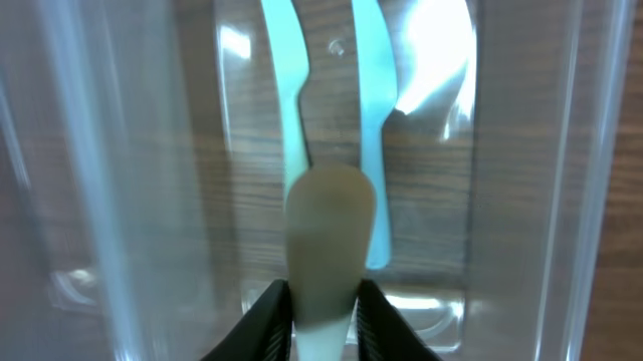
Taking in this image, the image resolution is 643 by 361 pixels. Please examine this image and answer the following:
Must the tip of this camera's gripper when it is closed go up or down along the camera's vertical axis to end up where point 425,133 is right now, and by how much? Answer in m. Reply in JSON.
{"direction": "up", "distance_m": 0.063}

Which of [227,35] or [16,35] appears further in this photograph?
[16,35]

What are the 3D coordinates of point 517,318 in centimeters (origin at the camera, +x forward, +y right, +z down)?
(21.5, 13.3, 9.3)

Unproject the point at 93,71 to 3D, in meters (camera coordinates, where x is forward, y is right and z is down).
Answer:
(0.238, -0.165, -0.079)

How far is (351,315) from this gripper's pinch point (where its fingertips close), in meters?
0.014

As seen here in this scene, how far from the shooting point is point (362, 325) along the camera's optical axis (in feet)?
0.257

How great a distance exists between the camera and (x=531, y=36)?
179 millimetres

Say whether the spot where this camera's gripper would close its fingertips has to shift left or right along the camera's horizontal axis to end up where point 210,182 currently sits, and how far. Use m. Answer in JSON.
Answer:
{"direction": "left", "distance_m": 0.079}

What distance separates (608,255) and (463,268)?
0.083 m

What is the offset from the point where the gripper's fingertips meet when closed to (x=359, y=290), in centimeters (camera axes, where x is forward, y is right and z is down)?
(-0.9, 1.1, -0.5)

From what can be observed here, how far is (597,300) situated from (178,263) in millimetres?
293

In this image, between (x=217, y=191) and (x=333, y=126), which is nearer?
(x=333, y=126)

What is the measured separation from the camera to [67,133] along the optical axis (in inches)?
10.02

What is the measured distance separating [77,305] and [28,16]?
0.791 feet

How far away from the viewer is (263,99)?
0.216 m

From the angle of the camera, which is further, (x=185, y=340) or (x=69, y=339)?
(x=69, y=339)

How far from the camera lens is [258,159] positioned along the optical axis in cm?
22.7

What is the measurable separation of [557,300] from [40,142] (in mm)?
397

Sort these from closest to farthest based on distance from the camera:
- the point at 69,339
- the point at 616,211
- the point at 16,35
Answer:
1. the point at 616,211
2. the point at 16,35
3. the point at 69,339

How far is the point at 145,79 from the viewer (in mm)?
231

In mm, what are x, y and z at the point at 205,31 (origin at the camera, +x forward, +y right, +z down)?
(214, -75, -98)

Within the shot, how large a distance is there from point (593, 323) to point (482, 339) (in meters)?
0.067

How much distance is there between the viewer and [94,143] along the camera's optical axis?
0.251 metres

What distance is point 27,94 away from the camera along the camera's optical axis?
0.832 feet

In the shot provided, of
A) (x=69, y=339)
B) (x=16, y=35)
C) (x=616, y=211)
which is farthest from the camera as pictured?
(x=69, y=339)

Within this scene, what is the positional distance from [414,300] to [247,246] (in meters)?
0.126

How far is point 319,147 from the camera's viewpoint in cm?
21.5
